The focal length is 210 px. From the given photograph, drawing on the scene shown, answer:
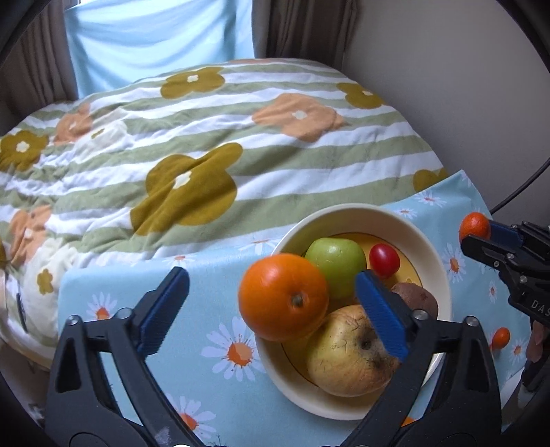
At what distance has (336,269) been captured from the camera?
143 millimetres

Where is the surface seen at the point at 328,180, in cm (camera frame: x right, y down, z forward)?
(13.3, -7.2, 50.7)

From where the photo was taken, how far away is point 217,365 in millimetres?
140

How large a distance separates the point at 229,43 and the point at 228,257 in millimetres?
1318

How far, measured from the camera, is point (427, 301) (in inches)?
5.49

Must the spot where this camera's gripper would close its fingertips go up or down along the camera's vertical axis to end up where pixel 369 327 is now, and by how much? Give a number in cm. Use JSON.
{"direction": "down", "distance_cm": 4.2}

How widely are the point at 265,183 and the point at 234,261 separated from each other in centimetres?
29.3

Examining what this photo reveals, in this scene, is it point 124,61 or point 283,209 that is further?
point 124,61

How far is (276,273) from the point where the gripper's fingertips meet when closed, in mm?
19

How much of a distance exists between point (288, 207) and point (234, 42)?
1168 millimetres

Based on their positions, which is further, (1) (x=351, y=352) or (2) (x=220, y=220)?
(2) (x=220, y=220)

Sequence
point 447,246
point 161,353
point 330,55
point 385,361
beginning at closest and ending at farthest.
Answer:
point 385,361, point 161,353, point 447,246, point 330,55

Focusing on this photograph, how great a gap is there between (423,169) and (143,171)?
0.80 meters

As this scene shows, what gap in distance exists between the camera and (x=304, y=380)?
13.0 cm

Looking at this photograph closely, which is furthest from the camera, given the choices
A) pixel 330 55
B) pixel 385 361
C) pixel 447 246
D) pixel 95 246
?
pixel 330 55

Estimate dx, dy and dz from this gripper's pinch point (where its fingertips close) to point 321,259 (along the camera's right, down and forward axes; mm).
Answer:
(34, 0, 17)

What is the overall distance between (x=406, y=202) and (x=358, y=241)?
14.6 cm

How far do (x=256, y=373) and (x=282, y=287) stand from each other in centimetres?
10.4

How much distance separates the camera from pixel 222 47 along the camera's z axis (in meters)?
0.97

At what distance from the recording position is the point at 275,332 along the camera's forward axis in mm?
106

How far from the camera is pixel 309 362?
111mm

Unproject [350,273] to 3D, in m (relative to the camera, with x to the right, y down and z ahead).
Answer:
(0.056, 0.047, 0.143)

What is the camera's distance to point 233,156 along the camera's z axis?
47.1 centimetres

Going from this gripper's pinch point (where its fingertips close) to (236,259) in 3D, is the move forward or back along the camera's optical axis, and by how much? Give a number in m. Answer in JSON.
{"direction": "forward", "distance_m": 0.064}

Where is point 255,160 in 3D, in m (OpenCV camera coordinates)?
(-0.042, -0.113, 0.477)

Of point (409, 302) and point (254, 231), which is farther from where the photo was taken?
point (254, 231)

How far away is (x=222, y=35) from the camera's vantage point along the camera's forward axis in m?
0.90
